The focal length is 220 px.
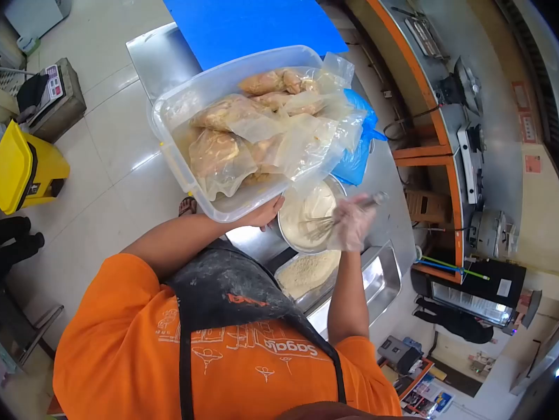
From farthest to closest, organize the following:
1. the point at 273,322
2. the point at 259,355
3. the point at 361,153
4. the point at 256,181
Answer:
the point at 361,153 > the point at 256,181 > the point at 273,322 > the point at 259,355

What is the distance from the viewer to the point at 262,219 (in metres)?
0.486

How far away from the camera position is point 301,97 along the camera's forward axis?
0.390m

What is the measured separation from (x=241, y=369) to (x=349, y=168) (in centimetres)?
63.1

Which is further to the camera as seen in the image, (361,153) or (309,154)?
(361,153)

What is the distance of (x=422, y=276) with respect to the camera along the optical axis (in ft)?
6.873

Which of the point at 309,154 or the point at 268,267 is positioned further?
the point at 268,267

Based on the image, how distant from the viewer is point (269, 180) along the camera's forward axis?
485 mm

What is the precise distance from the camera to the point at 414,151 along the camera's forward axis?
4.833 feet

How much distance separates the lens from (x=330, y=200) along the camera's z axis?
0.649m

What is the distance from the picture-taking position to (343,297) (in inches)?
17.06

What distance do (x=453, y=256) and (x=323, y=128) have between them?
7.153 ft

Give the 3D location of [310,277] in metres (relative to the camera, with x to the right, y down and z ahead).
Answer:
(0.107, 0.229, 0.703)

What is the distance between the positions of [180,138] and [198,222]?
286 mm

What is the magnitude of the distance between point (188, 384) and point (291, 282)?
581 mm

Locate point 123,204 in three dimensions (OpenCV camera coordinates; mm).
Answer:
(-1066, -38, 1196)

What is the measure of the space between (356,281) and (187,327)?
14.72 inches

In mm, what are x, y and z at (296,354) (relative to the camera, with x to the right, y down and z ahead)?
(23, 180, 226)

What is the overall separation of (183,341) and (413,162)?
6.768 ft

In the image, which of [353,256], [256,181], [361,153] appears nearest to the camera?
[353,256]

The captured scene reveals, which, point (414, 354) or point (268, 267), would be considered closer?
point (268, 267)

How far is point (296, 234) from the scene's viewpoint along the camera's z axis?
0.611 meters

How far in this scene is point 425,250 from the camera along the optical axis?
92.47 inches
